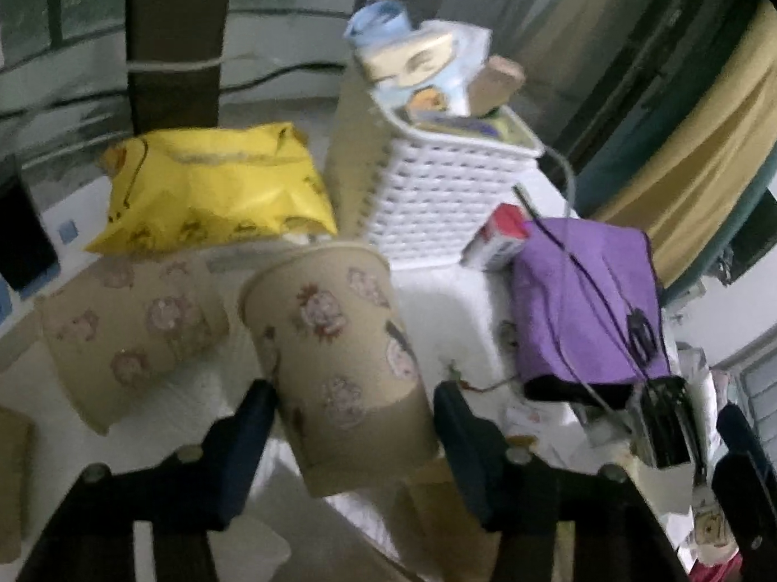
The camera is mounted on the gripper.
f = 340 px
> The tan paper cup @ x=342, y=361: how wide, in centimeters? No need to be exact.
5 cm.
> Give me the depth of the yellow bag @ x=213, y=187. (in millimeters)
155 mm.
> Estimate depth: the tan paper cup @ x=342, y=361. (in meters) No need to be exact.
0.11 m.
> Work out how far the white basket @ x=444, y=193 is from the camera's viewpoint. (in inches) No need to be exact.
7 in.
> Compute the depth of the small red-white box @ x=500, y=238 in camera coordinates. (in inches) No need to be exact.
9 in.
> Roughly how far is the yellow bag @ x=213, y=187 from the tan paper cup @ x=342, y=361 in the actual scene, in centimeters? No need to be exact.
11 cm.
